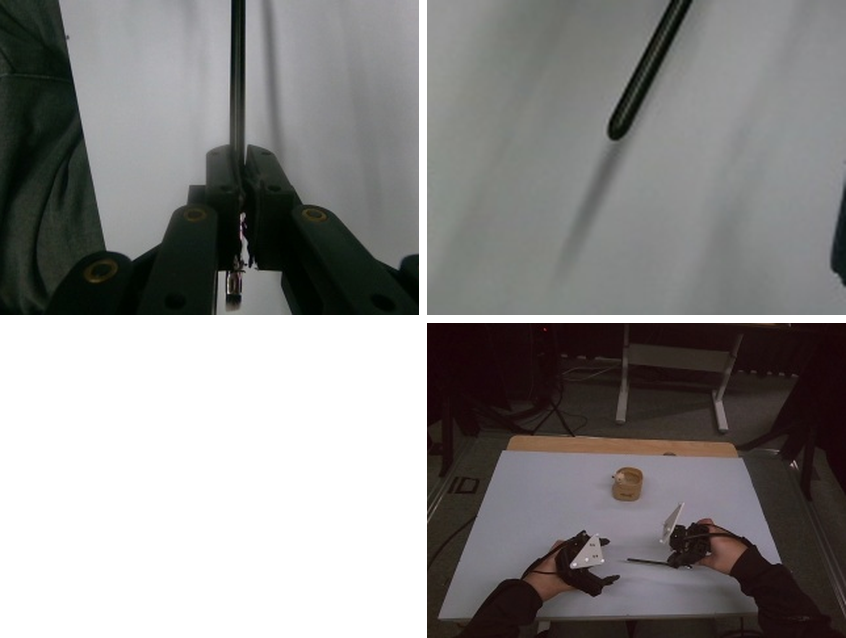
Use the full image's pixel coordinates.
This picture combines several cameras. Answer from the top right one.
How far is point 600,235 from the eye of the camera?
18.3 centimetres

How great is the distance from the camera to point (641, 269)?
6.93 inches

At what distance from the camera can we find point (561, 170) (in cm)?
19.8

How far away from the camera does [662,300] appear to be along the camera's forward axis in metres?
0.17

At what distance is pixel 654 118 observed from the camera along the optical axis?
206mm

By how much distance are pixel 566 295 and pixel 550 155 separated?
0.05 meters

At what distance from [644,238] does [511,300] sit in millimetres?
46

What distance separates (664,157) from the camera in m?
0.20

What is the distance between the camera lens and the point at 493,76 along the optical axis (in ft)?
0.74

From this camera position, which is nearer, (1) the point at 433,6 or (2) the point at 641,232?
(2) the point at 641,232

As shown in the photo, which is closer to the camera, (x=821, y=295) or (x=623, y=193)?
(x=821, y=295)

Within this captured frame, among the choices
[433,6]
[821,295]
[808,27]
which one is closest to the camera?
[821,295]

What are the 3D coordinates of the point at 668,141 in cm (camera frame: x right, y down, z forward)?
(1.0, -0.5, 20.1)

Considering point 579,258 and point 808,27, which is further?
point 808,27

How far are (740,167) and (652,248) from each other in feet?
0.13

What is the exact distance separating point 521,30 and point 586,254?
0.356ft

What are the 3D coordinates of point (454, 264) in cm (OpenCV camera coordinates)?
(-6.1, 3.6, 18.2)

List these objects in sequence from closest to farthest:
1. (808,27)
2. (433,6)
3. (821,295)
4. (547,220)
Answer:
1. (821,295)
2. (547,220)
3. (808,27)
4. (433,6)

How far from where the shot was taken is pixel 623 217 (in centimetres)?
18.6

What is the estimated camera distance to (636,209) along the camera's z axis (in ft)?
0.61

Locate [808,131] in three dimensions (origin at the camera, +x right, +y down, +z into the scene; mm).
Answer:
(57, -9, 198)

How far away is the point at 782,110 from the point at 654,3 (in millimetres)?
73

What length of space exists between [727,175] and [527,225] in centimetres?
6.9
